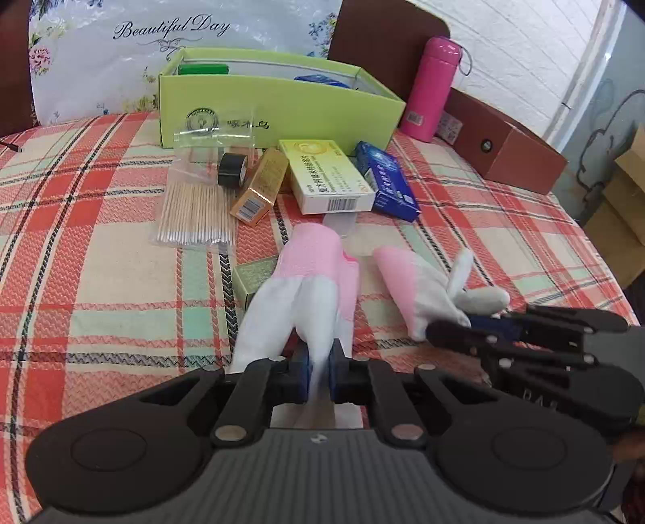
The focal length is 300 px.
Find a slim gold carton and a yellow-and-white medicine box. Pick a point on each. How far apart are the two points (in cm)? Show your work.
Slim gold carton: at (260, 187), depth ≈ 22.1 cm
Yellow-and-white medicine box: at (326, 177), depth ≈ 26.4 cm
Gap in the image plane ≈ 5.6 cm
Depth gap = 26.4 - 22.1 = 4.3 cm
Straight-line distance = sqrt(gap in the image plane^2 + depth gap^2) = sqrt(5.6^2 + 4.3^2) = 7.1 cm
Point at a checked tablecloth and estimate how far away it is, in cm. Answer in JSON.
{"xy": [100, 258], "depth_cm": 18.1}
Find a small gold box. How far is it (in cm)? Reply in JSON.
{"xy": [253, 277], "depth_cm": 18.0}
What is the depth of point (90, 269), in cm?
17.3
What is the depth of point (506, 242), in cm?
34.5
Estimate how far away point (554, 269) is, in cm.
35.2
